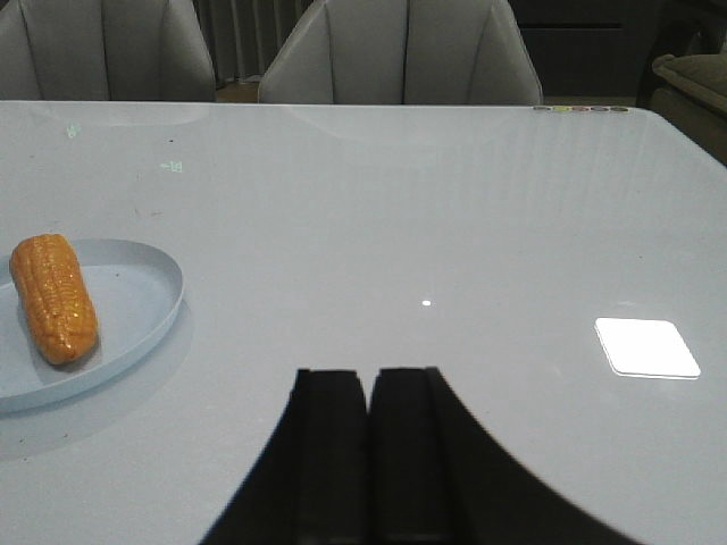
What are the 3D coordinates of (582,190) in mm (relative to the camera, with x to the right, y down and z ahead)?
(236, -73, 597)

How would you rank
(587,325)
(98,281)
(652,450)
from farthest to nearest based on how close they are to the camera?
1. (98,281)
2. (587,325)
3. (652,450)

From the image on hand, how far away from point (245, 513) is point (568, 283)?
415 millimetres

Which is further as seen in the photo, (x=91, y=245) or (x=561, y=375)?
(x=91, y=245)

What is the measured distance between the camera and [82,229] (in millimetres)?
529

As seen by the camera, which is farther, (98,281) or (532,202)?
(532,202)

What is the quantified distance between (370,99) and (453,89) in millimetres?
153

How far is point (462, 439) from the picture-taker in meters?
0.09

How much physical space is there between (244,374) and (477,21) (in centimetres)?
79.9

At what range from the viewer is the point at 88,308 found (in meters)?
0.38

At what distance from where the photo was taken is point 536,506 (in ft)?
0.23

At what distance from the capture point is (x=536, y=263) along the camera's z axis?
1.542ft

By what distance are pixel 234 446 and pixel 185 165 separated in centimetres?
43.7

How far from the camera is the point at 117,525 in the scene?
0.889 feet

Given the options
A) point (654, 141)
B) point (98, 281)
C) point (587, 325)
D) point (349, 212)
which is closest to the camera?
point (587, 325)

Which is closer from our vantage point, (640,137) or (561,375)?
(561,375)

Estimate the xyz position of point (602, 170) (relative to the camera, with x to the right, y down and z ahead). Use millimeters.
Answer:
(275, -100, 638)

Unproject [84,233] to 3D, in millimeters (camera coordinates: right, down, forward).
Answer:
(-255, -24, 522)

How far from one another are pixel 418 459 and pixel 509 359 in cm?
29.9

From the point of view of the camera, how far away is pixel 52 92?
1158 mm

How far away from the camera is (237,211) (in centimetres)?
55.8

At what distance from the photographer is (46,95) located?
3.789 feet

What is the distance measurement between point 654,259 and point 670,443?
208mm
